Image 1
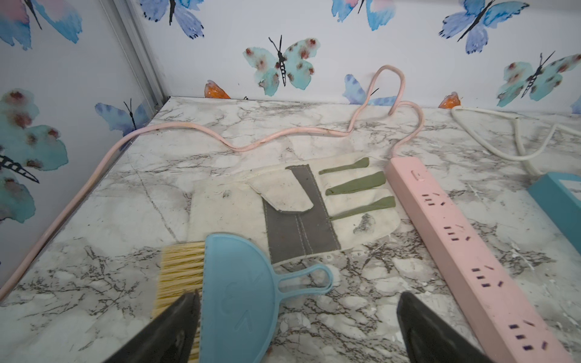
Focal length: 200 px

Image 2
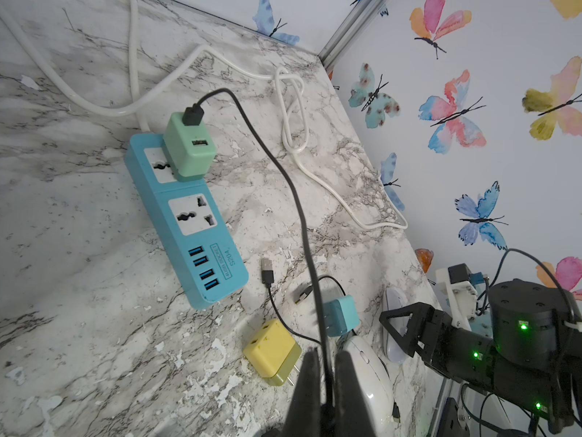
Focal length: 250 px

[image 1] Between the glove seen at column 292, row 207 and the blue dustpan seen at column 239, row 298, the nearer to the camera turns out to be the blue dustpan.
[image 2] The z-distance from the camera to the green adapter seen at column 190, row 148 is 0.204 m.
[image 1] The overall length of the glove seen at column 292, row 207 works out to 0.244 m.
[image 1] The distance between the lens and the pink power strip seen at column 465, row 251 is 0.196 m.
